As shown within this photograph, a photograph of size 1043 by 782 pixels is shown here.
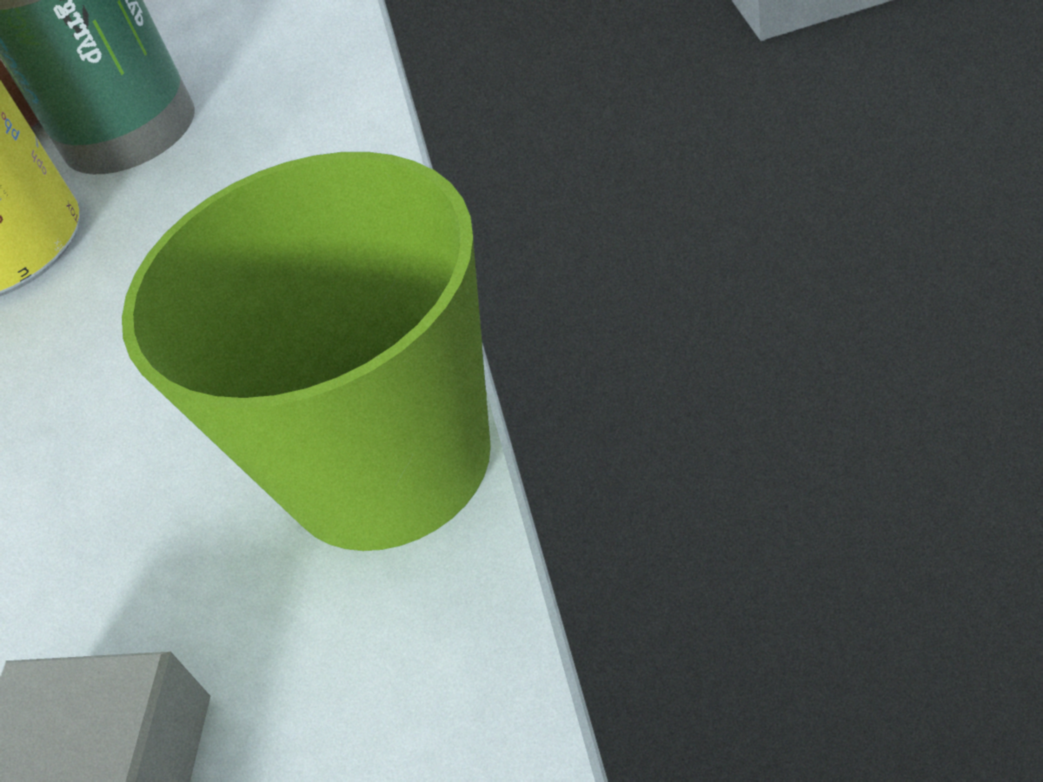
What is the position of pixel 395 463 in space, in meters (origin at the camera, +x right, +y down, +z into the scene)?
(-0.031, 0.018, 0.284)

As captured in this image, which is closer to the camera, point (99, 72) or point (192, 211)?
point (192, 211)

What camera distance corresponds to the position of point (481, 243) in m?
1.44

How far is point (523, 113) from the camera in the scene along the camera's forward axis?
1.60 meters

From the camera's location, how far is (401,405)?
0.878 ft

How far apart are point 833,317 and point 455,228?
3.345ft

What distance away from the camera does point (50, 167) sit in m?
0.43

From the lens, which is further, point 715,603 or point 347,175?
point 715,603

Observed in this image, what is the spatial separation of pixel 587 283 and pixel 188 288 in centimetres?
106.8

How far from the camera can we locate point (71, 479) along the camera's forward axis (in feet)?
1.18

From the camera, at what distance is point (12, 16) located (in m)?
0.41

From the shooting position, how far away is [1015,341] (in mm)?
1173

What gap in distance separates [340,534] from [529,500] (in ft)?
2.82

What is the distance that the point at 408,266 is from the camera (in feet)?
1.06

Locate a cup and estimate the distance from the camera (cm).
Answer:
(314,315), 33.5 cm

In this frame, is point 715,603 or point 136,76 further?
point 715,603

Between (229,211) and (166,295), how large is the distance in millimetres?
30

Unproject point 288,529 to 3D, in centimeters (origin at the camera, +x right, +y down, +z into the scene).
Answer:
(-6.7, 4.0, 32.9)
